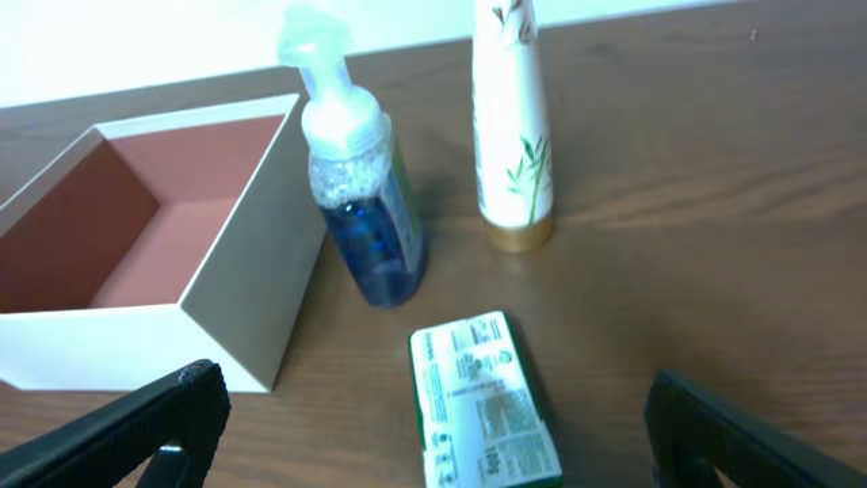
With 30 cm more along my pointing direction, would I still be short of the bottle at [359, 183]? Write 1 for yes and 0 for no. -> 0
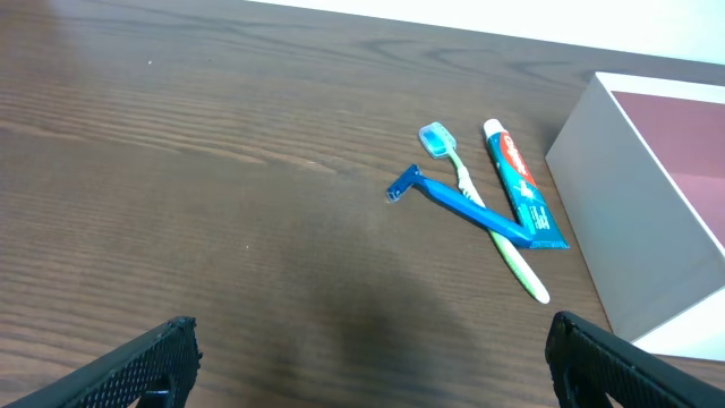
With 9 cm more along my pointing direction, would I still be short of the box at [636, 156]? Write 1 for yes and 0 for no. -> 1
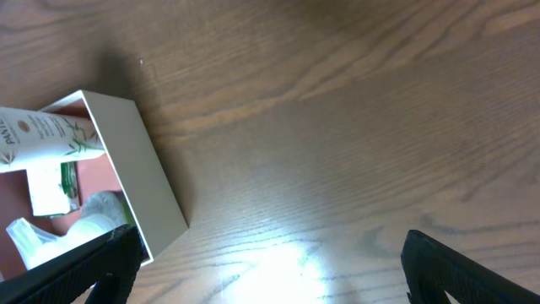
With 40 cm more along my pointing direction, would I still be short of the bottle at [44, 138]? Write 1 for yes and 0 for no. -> 0
